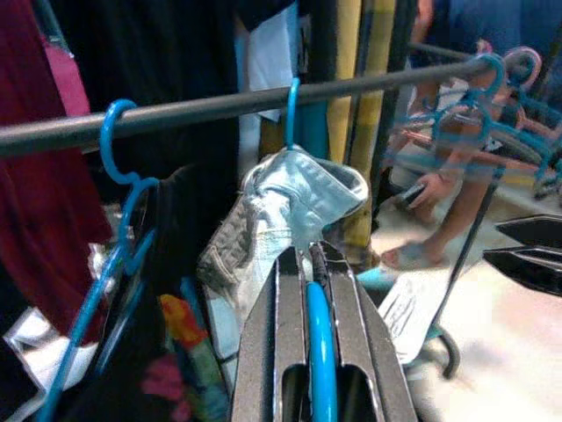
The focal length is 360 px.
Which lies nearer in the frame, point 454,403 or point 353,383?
point 353,383

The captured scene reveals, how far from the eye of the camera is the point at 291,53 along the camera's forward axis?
1.213ft

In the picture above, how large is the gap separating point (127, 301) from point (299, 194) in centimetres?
17.3

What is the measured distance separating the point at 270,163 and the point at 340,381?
0.913 ft

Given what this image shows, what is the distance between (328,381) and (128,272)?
266 millimetres

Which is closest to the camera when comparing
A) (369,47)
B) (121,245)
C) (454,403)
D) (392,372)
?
(392,372)

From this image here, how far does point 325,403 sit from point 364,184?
325 millimetres

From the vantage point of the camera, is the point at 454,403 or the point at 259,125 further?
the point at 454,403

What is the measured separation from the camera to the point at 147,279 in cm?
31.1

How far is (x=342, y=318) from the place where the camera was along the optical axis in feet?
0.253

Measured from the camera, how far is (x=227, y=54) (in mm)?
379

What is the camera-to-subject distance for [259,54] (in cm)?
37.5

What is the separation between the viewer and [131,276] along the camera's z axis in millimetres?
299

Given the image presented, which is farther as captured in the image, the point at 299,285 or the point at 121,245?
the point at 121,245

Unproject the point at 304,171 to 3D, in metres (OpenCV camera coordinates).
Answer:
(0.018, -0.034, 0.323)

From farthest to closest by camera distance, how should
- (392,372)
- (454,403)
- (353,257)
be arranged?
1. (454,403)
2. (353,257)
3. (392,372)

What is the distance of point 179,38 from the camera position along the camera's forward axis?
0.358m

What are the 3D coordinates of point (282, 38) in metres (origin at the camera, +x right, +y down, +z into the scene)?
(-0.002, -0.173, 0.359)

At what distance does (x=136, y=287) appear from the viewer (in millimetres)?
303

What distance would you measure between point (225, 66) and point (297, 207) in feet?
0.596

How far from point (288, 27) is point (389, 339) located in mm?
354

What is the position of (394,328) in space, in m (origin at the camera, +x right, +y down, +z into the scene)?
(0.315, 0.338, 1.009)

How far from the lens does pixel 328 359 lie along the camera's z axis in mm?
68
